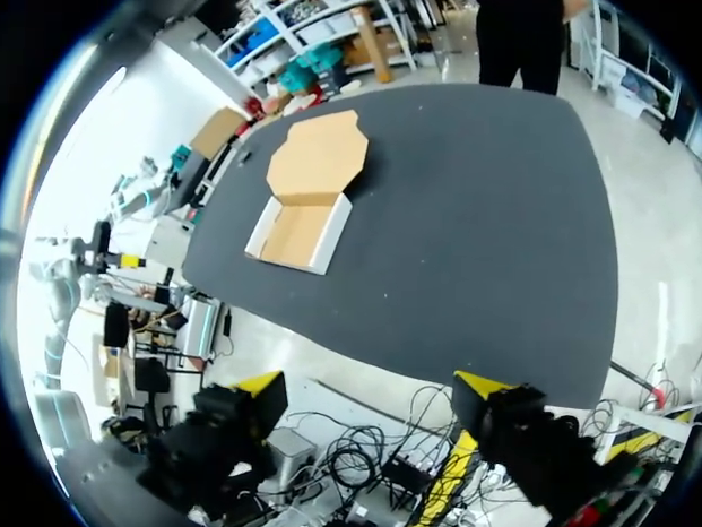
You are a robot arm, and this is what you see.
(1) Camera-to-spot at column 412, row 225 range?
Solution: around 36.7 cm
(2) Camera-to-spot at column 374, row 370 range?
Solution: around 103.4 cm
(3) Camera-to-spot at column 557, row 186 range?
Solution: around 27.0 cm
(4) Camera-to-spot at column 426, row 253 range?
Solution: around 33.9 cm
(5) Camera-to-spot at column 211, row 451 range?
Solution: around 4.3 cm
